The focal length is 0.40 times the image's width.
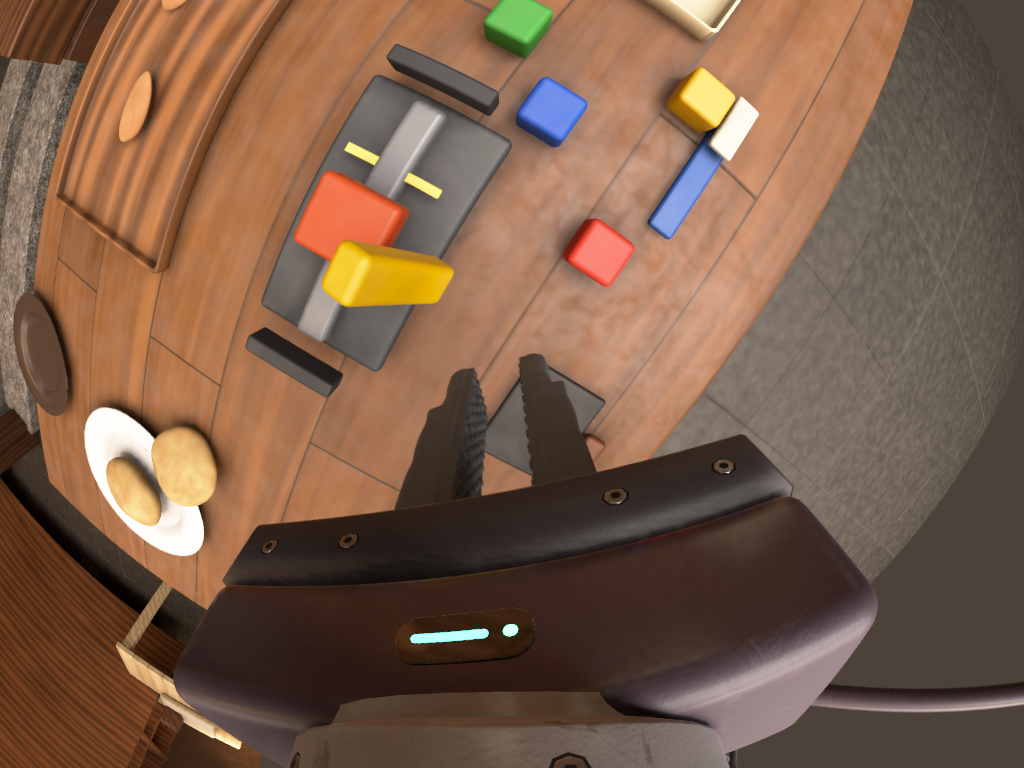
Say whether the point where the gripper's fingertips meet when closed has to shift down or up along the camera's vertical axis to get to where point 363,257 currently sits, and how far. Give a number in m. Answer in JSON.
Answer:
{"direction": "up", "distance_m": 0.057}

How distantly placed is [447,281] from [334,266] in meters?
0.094

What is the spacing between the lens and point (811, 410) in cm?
132.1

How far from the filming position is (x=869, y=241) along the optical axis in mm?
1059

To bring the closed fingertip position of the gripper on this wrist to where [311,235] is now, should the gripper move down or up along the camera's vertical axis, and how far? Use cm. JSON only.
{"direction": "up", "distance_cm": 10.8}

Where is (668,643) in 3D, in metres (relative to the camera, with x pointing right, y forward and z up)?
(0.018, 0.038, -0.030)

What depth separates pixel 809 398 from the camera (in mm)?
1300

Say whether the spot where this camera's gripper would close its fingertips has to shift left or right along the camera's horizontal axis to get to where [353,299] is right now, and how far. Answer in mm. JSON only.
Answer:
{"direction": "left", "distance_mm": 68}

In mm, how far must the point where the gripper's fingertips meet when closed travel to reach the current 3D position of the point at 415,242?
195

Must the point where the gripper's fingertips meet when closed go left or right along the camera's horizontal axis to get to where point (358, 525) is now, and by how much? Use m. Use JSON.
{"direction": "left", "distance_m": 0.026}

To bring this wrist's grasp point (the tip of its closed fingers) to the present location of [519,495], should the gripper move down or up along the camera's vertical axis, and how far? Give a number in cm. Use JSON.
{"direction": "down", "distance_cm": 2.0}

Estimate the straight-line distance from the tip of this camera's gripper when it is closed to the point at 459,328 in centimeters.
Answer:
20.4

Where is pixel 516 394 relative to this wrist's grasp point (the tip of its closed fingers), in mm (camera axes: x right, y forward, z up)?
(9, 210, -9)

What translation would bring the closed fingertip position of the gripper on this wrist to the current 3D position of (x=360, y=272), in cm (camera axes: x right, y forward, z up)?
(-6.3, -1.8, 5.0)

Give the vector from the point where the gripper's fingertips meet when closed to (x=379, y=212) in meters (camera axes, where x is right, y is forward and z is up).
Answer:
(-0.087, 0.068, 0.119)

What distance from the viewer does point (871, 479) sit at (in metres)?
1.502

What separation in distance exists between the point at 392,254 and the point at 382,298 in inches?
0.90

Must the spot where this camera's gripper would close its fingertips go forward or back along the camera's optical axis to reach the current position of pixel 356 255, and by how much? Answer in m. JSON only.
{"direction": "back", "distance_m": 0.020}

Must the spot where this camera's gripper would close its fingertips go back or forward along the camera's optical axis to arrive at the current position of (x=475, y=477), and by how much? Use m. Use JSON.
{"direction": "back", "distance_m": 0.059}

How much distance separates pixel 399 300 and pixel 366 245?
4.2 cm
